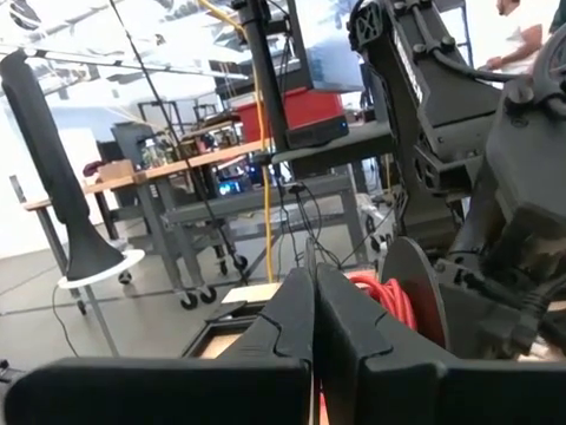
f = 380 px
[request] What distance is the surface at (94, 36) from the camera at? Roughly is fine.
[reply] 15 feet.
[request] Which one is deeper in the image, the surface at (125, 137) or the surface at (539, 193)?
[reply] The surface at (125, 137).
[request] How far away does the surface at (149, 183) sit from the point where this was shot? Roughly is fine.
[reply] 8 feet.
[request] Pick the farther one: the surface at (244, 133) or the surface at (269, 85).
[reply] The surface at (244, 133).
[request] please estimate depth for the surface at (28, 361)
Roughly is fine.
[reply] 8 feet.
[request] How distant is the surface at (94, 36) from the surface at (269, 85)? Roughly is fine.
[reply] 15 feet.
